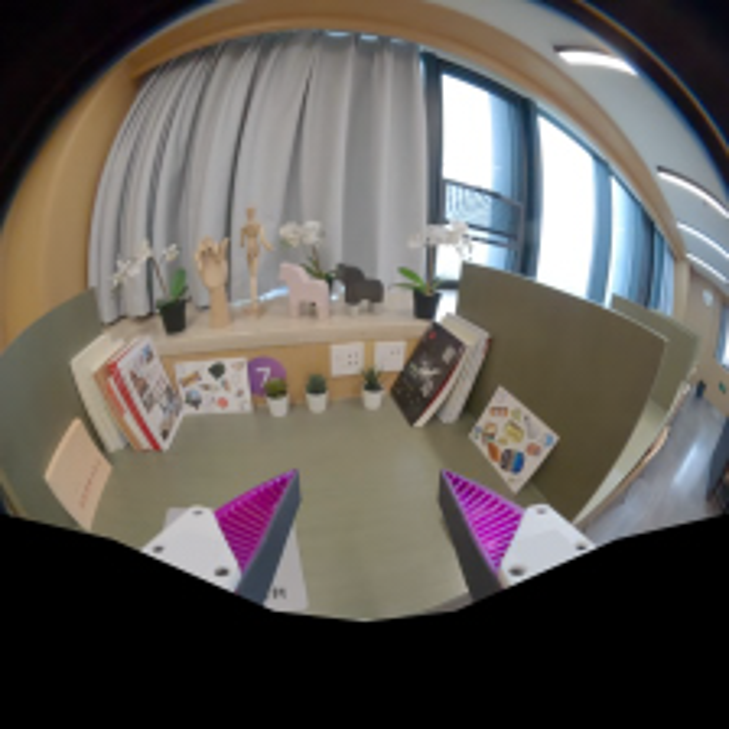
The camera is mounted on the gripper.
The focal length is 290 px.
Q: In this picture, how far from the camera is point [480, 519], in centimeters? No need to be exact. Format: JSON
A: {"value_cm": 10}
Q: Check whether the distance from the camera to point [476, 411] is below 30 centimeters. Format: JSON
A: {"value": false}
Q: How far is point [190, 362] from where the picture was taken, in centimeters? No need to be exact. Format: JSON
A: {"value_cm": 64}
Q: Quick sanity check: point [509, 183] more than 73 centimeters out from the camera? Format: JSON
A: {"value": true}
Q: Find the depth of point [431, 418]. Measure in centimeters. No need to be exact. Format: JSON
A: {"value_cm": 73}
